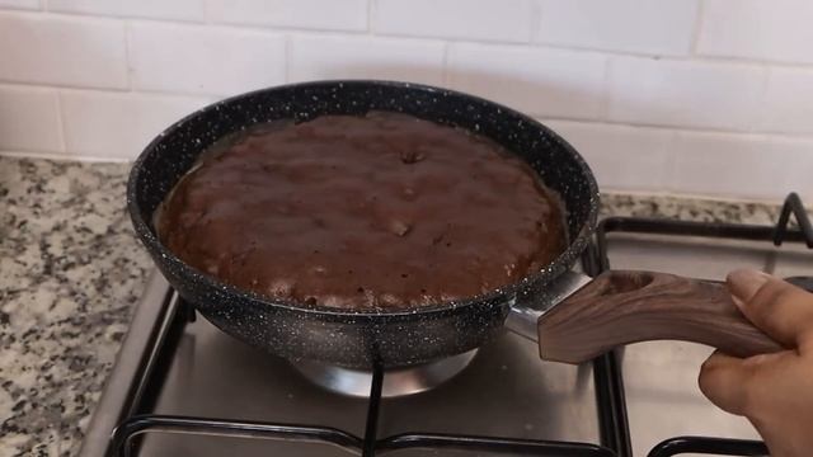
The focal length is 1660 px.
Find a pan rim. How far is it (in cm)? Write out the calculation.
Location: (337, 311)
Edges: (127, 208), (592, 224)
Span in the image = √((592 − 127)² + (224 − 208)²) = 465 px
Real span ≈ 24.1 cm
Depth = focal length × real span / span in the image = 1660 × 24.1 / 465 = 86.0 cm
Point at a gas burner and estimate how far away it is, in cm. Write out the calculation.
Location: (390, 380)
Edges: (302, 375), (468, 364)
Span in the image = √((468 − 302)² + (375 − 364)²) = 166 px
Real span ≈ 9.2 cm
Depth = focal length × real span / span in the image = 1660 × 9.2 / 166 = 92.0 cm
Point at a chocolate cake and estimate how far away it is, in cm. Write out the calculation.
Location: (363, 212)
Edges: (161, 208), (562, 216)
Span in the image = √((562 − 161)² + (216 − 208)²) = 401 px
Real span ≈ 22.0 cm
Depth = focal length × real span / span in the image = 1660 × 22.0 / 401 = 91.1 cm
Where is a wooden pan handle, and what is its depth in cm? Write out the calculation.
Location: (647, 316)
Edges: (540, 319), (779, 344)
Span in the image = √((779 − 540)² + (344 − 319)²) = 240 px
Real span ≈ 11.8 cm
Depth = focal length × real span / span in the image = 1660 × 11.8 / 240 = 81.6 cm
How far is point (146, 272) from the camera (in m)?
1.014
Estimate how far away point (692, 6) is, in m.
1.035
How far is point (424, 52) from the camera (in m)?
1.065
